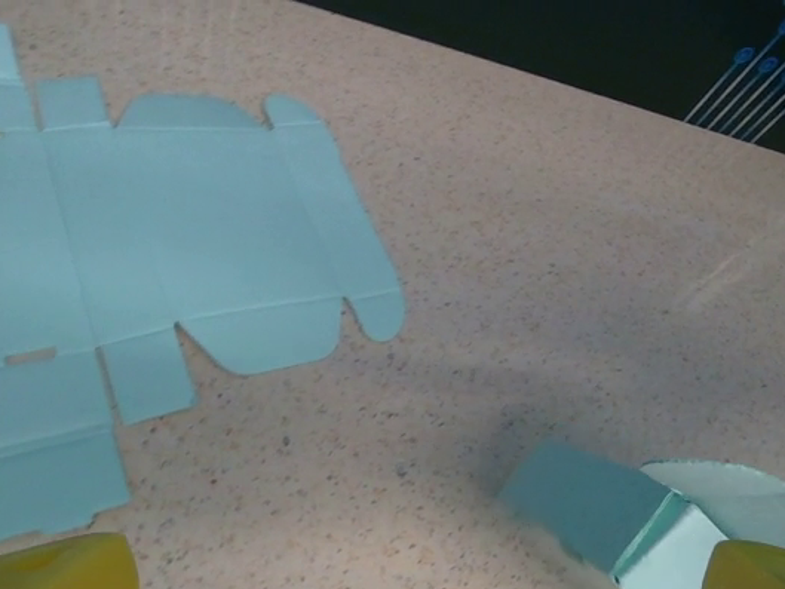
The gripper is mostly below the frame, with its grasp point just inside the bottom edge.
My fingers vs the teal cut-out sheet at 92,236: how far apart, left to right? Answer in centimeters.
Left 18.0 cm
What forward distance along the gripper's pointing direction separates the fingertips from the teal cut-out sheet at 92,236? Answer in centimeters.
Approx. 23.9 cm
